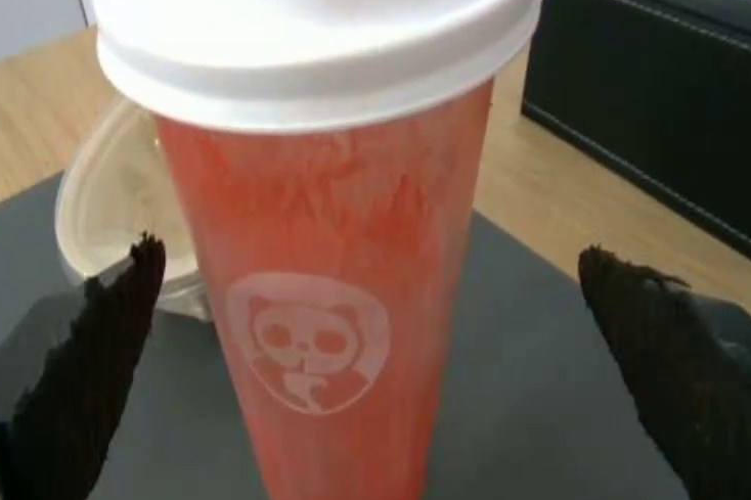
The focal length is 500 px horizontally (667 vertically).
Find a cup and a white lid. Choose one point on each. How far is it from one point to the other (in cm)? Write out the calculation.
Cup: at (314, 40), depth ≈ 6.7 cm
White lid: at (263, 11), depth ≈ 6.7 cm
Gap in the image plane ≈ 0.8 cm
Depth gap = 6.7 - 6.7 = 0.0 cm
Straight-line distance = √(gap in the image plane² + depth gap²) = √(0.8² + 0.0²) = 0.8 cm
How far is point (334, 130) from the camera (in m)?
0.07
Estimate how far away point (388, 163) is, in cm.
8.3
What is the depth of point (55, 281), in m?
0.31
